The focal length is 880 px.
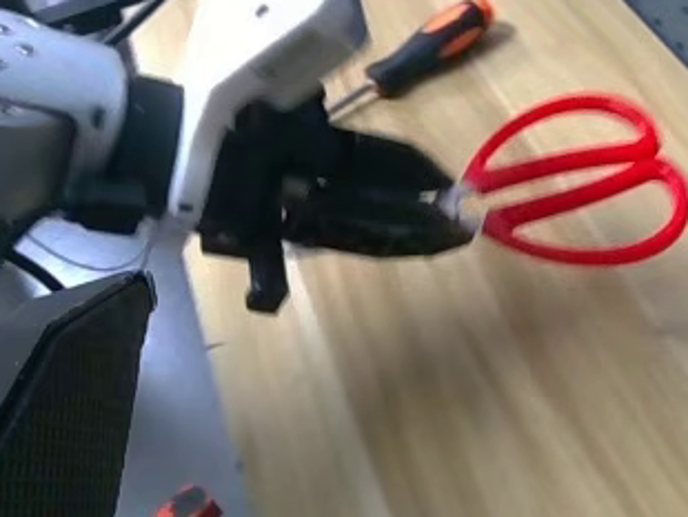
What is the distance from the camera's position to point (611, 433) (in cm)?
35.3

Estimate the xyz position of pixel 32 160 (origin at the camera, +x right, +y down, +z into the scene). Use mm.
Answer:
(-92, -29, 261)

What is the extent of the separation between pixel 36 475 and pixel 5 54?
0.214 m

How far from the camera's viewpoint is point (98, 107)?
0.266 meters

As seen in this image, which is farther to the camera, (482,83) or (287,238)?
(482,83)

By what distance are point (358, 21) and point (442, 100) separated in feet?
0.792

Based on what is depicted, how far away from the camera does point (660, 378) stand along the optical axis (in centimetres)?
36.3

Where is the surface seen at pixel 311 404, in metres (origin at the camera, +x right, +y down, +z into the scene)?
(-0.014, 0.064, 0.387)

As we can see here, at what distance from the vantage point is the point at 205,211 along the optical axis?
0.284 m

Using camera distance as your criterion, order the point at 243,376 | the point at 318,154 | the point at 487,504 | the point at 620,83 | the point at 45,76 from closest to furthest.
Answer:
1. the point at 45,76
2. the point at 318,154
3. the point at 487,504
4. the point at 243,376
5. the point at 620,83

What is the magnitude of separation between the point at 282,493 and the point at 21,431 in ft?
0.996

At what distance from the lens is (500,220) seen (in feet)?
1.172

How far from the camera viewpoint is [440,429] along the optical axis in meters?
0.368

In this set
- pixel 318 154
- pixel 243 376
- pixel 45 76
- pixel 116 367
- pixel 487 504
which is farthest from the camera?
pixel 243 376

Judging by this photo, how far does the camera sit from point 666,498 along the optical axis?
1.094ft

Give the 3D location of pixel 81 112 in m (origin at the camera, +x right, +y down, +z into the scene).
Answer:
(-0.078, -0.044, 0.262)

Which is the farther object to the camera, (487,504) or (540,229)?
(540,229)

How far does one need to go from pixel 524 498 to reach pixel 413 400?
0.206 feet

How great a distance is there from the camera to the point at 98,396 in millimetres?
89

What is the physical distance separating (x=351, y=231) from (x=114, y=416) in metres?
0.223

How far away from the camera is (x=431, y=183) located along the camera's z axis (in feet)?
1.087

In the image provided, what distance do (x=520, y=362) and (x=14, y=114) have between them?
0.230 metres

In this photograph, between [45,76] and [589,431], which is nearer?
[45,76]
